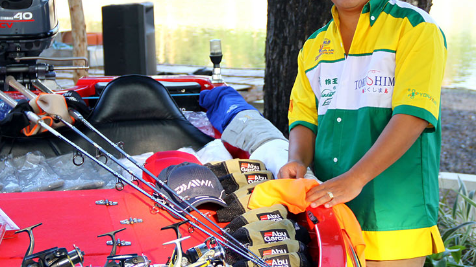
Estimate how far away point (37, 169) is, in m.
3.504
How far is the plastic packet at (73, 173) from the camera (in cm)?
356.6
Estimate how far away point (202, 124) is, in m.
4.480
